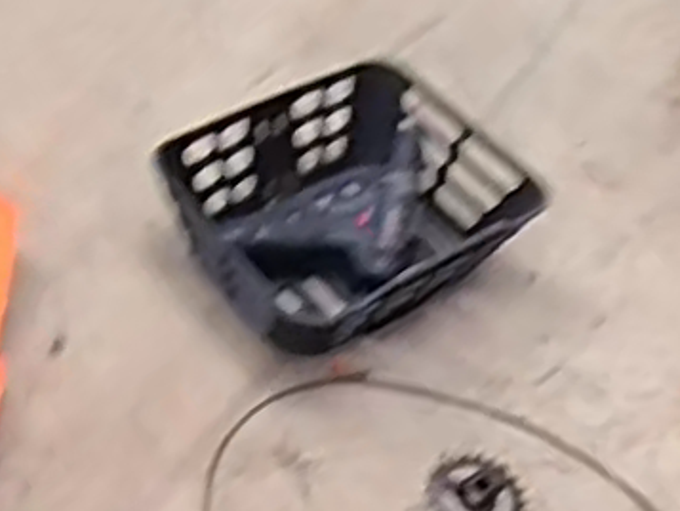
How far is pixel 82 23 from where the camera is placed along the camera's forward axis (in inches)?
52.10

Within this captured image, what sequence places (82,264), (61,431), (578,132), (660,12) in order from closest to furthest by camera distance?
(61,431)
(82,264)
(578,132)
(660,12)

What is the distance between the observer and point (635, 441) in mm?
1070

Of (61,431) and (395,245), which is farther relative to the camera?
(395,245)

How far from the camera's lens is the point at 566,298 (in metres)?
1.17

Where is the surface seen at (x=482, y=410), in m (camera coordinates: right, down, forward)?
(0.132, 0.145, 1.062)

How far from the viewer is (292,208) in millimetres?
1194

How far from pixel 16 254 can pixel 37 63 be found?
0.33 metres

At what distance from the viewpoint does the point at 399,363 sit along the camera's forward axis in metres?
1.08

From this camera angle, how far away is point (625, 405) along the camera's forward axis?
1.10 m

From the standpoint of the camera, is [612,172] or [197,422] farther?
[612,172]

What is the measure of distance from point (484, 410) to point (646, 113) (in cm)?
52.4

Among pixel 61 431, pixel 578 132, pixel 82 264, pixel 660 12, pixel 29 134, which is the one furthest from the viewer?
pixel 660 12

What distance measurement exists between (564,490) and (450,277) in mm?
233

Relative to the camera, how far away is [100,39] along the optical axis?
1316mm

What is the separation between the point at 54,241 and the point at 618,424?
574 mm

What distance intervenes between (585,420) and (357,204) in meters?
0.31

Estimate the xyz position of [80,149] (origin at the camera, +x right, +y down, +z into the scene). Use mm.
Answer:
(-288, -118, 1221)

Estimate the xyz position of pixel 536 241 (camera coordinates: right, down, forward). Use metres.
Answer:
(0.204, -0.015, 1.211)

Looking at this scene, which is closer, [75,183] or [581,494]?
[581,494]

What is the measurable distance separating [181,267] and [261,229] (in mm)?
93

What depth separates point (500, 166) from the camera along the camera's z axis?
51.47 inches

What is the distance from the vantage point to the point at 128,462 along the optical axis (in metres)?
0.96
